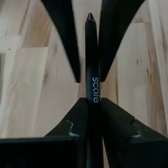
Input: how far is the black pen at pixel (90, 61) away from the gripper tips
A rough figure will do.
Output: I'd put it at 3 centimetres.
